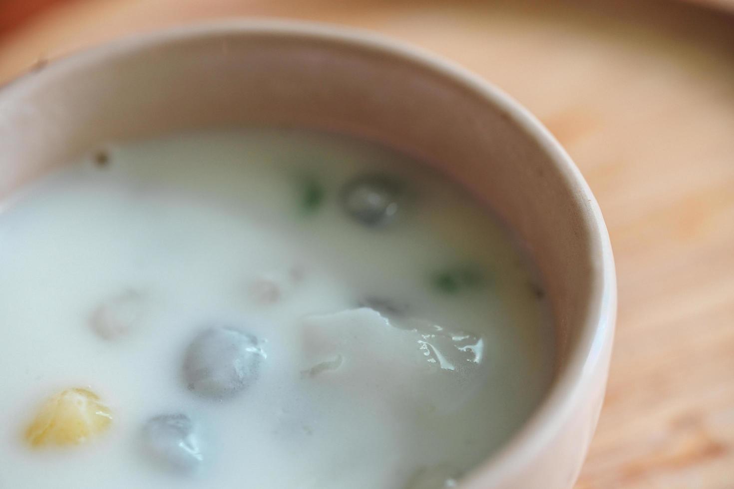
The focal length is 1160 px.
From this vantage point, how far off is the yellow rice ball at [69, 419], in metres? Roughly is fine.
It's 0.18 m away.
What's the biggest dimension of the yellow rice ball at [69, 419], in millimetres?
13 mm, roughly.
